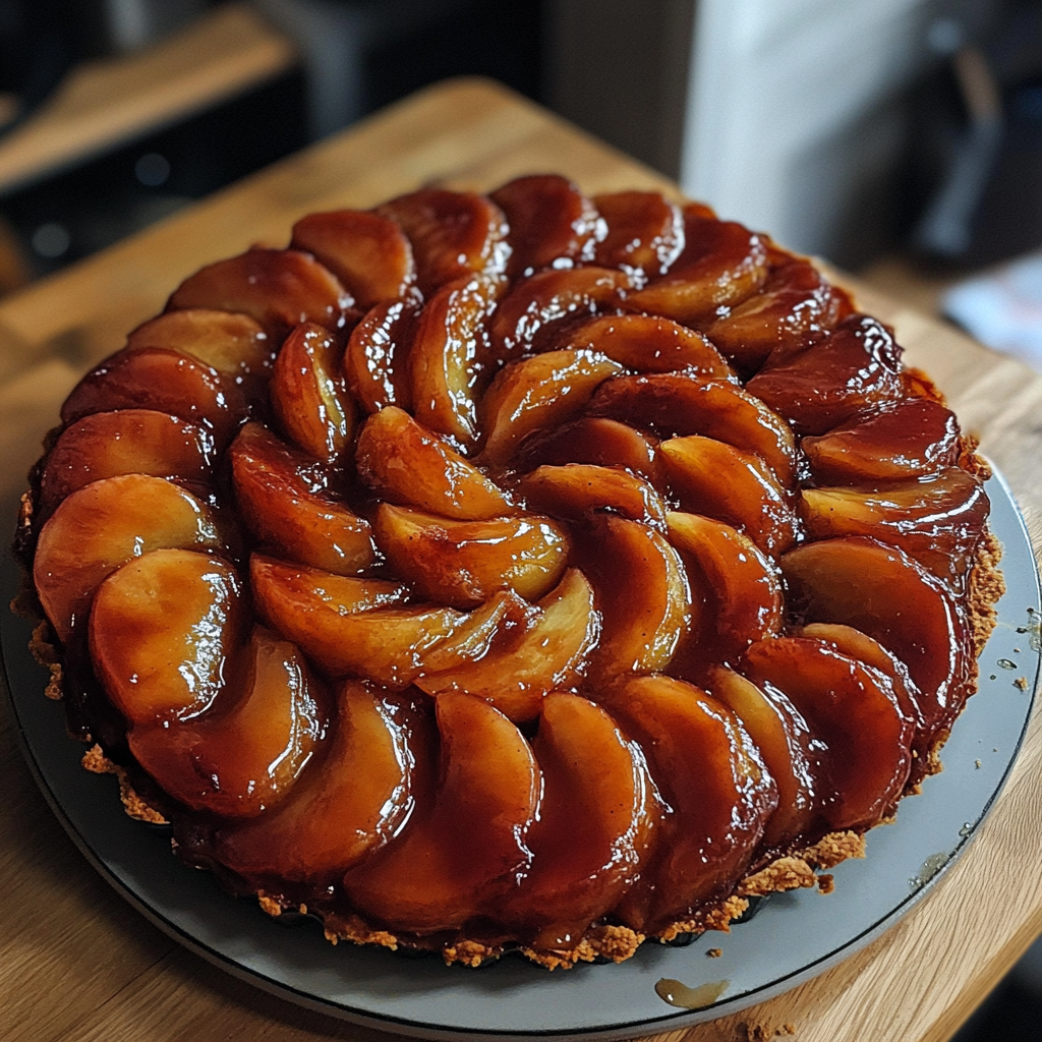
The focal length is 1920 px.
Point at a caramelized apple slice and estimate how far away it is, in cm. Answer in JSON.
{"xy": [693, 794], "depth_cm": 49.0}
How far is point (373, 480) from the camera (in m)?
0.556
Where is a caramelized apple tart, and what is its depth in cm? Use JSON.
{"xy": [514, 570], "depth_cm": 53.1}
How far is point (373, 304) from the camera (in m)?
0.607
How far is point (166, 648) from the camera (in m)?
0.508
